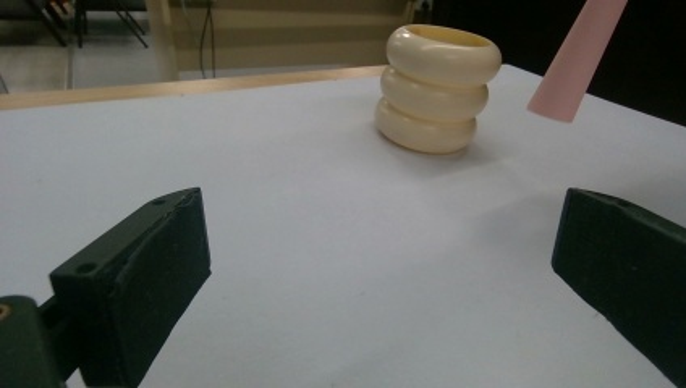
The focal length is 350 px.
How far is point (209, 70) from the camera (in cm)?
147.7
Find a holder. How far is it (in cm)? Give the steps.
Position in the image: (437, 89)
Endpoints: (380, 80), (487, 99)
Span in the image = sqrt((487 - 380)^2 + (99 - 80)^2) = 109 px
Actual span ≈ 9.8 cm
Depth = focal length * actual span / span in the image = 350 * 9.8 / 109 = 31.5 cm
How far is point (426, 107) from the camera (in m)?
0.309
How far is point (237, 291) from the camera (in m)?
0.188
